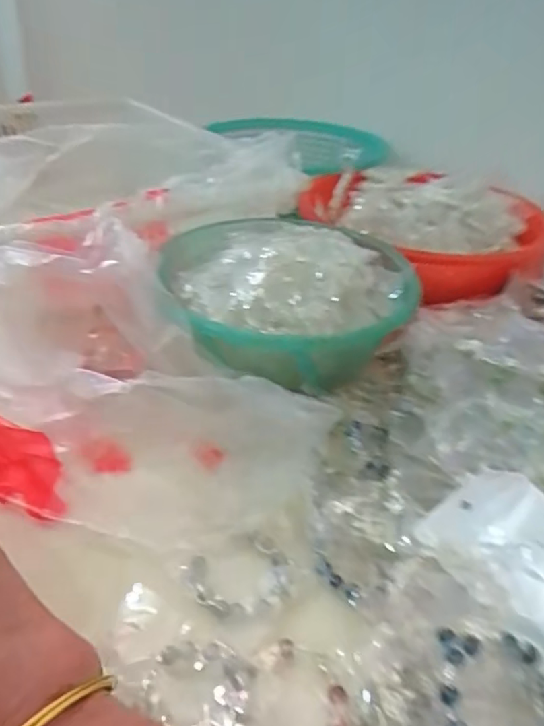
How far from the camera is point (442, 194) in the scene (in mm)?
637

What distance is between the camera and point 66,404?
1.102 feet

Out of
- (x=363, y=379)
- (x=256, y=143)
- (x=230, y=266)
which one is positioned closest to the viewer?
(x=230, y=266)

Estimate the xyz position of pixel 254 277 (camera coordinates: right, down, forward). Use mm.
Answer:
(-14, -68, 428)

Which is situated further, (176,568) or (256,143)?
(256,143)

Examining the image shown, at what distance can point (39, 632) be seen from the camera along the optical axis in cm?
24.5

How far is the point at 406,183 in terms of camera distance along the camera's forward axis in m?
0.688

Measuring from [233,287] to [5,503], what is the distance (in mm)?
231

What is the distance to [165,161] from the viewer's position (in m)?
0.618

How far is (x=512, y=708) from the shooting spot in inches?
10.64

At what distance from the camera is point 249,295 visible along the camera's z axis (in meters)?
0.424

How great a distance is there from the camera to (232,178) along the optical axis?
1.795 feet

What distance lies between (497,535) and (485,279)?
325 millimetres

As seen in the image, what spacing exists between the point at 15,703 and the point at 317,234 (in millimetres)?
396

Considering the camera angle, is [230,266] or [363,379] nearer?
[230,266]

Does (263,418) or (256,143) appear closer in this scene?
(263,418)

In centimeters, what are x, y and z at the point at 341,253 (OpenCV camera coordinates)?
(5.9, -9.3, 45.2)

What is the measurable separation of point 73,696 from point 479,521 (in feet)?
0.789

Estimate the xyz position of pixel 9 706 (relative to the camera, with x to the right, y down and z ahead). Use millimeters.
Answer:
(-108, 142, 220)

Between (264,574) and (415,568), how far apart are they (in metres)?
0.092

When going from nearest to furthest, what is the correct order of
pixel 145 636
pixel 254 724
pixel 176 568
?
pixel 254 724 < pixel 145 636 < pixel 176 568

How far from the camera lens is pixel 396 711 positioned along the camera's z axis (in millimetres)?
267

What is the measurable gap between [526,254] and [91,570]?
510mm
